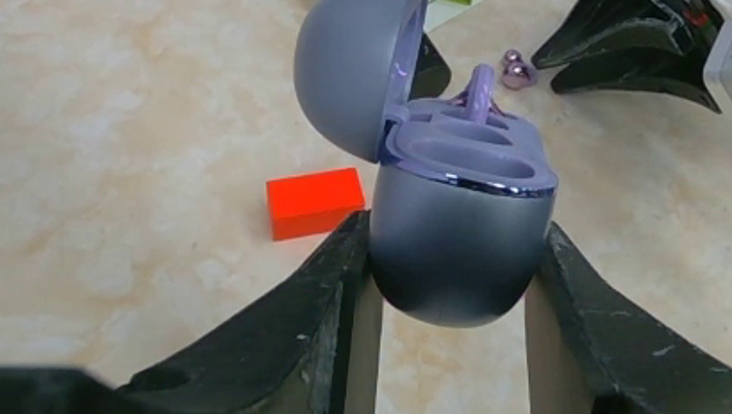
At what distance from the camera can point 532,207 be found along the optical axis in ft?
0.352

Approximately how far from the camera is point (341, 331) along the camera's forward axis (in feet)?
0.300

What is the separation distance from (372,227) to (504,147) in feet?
0.078

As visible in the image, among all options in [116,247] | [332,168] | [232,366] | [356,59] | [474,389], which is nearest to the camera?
[232,366]

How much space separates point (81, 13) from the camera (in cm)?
51.6

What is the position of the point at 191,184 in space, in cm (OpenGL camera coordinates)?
(-9.7, 1.4, -45.1)

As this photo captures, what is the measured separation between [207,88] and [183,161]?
0.186 feet

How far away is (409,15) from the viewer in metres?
0.108

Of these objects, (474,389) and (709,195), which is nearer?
(474,389)

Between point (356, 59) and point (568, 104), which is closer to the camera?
point (356, 59)

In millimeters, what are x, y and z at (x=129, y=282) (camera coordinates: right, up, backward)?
(-121, -38, -419)

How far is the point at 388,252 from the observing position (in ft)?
0.379

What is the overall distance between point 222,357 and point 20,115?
435 mm

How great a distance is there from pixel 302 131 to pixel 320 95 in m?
0.367

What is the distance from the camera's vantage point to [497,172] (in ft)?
0.353

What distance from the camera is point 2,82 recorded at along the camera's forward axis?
48.3 cm

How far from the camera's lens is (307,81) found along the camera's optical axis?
0.112 m

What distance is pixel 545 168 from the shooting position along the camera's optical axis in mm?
110

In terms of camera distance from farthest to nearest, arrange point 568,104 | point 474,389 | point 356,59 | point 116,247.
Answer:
point 568,104, point 116,247, point 474,389, point 356,59

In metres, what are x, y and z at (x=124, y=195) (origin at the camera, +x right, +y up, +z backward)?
(-0.133, 0.008, -0.446)

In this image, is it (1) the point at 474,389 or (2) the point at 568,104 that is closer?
(1) the point at 474,389

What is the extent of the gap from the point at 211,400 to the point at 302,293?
1.40 inches

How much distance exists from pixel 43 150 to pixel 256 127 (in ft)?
0.390
